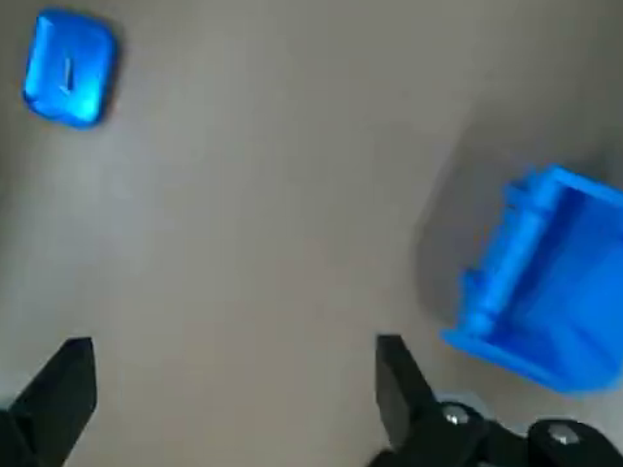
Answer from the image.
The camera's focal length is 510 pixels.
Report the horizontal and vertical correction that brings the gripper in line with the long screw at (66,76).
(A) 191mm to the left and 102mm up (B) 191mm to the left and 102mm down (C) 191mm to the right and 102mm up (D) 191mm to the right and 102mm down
A
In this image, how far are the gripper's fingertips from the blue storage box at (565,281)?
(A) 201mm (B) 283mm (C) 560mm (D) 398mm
D
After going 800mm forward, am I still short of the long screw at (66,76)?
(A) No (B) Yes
A
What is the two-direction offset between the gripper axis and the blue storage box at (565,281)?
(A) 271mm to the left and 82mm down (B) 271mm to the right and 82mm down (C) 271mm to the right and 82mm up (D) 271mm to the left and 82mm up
B
